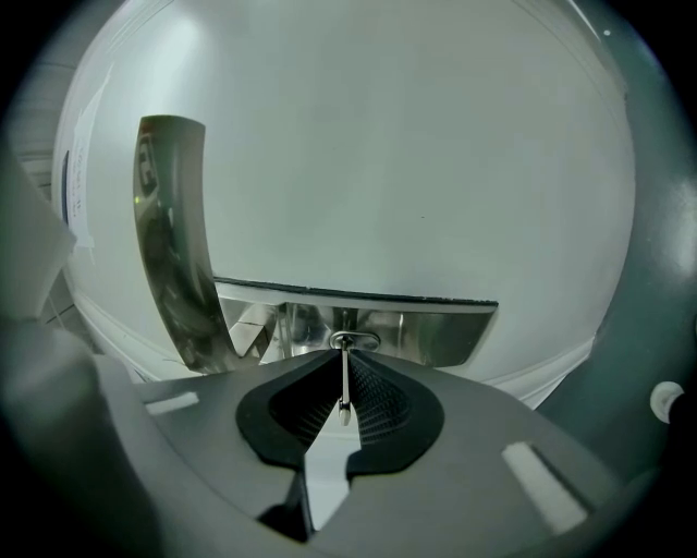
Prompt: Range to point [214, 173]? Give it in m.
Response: 0.072 metres

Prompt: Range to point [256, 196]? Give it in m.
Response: 0.079 metres

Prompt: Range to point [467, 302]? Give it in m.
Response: 0.105 metres

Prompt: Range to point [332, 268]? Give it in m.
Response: 0.094 metres

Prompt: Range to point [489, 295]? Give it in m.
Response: 0.104 metres

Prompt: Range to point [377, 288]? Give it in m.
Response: 0.099 metres

